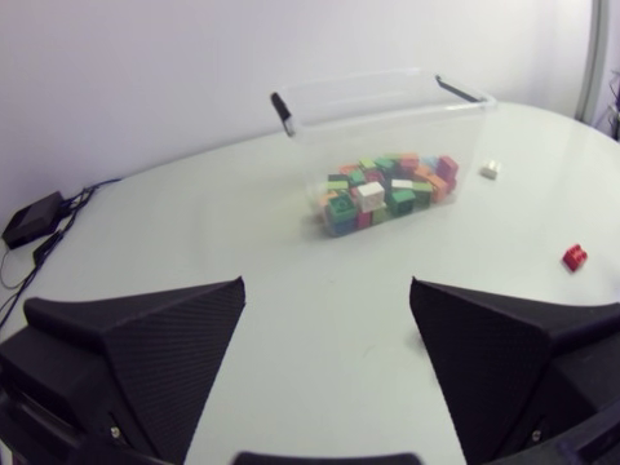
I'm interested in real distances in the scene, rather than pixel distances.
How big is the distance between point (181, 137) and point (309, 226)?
439 mm

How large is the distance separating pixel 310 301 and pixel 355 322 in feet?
0.201

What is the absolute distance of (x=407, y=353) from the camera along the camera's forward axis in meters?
0.284

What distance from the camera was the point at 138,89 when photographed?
0.535 meters

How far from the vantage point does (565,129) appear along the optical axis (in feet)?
1.936

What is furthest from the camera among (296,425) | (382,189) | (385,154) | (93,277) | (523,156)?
(523,156)

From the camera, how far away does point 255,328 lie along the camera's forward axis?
33.1 cm

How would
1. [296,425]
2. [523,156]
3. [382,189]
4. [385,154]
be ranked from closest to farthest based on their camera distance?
[296,425], [385,154], [382,189], [523,156]

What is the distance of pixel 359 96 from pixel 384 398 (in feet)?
1.404

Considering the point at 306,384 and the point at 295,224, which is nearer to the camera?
the point at 306,384

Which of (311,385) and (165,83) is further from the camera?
(165,83)

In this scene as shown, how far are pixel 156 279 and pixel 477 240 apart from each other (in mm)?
479

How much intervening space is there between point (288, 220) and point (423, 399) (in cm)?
32.1

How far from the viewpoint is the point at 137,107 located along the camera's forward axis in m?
0.563

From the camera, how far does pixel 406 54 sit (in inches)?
24.81

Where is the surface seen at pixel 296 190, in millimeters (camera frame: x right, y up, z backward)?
(-24, 74, -513)

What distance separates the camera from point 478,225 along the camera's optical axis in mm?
394

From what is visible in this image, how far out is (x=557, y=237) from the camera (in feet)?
1.135

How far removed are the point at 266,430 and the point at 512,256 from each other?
0.380 m

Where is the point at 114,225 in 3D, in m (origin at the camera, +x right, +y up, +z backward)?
(-0.411, 0.007, -0.516)

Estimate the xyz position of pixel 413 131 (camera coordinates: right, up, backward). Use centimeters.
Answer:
(12.0, 11.7, -31.0)

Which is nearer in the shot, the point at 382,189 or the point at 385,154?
the point at 385,154

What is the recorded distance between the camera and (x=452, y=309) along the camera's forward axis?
7.7cm
